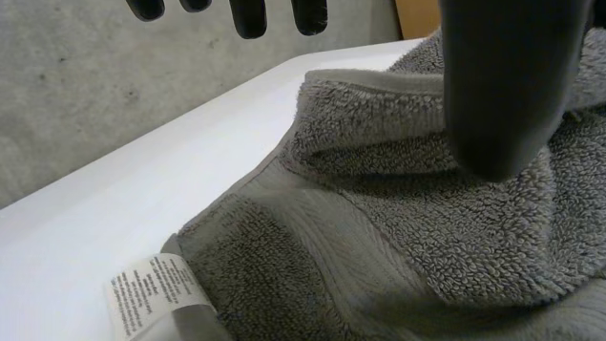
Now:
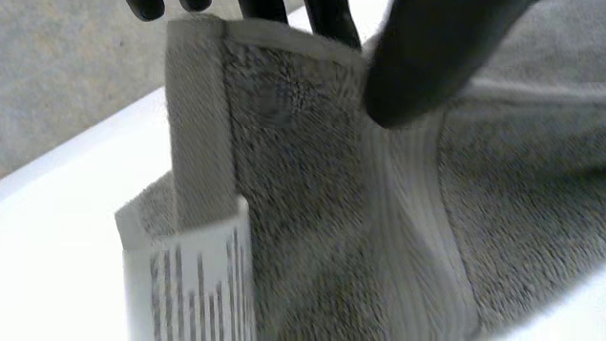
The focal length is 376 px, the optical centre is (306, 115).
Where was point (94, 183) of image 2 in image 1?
out of view
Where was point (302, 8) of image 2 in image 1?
[118, 150]
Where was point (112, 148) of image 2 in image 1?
out of view
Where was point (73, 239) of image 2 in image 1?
out of view
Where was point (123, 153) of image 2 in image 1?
out of view
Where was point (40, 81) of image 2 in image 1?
out of view
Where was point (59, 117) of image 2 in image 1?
out of view
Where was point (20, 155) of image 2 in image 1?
out of view
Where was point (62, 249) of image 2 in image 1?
out of view
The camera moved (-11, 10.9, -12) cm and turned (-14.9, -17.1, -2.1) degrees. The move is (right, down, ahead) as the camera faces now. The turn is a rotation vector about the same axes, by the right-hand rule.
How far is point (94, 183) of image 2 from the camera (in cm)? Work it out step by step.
In image 1: out of view, so can't triangulate
Depth ≈ 44.9 cm
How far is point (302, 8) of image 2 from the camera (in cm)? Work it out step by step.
In image 1: (118, 150)
Lens distortion: small
Corrected for the turn = (118, 150) rotated by (14.9, 17.1, 2.1) degrees = (243, 48)
Shift in x = 243 - 302 = -59 px
Pixels from centre = 243 - 306 = -63 px
Depth = (focal length * move right - pixels from centre * move ahead) / shift = (376 * (-11) - (-63) * (-12)) / (-59) = (-4136 - 756) / (-59) = -4892 / (-59) = 82.9 cm
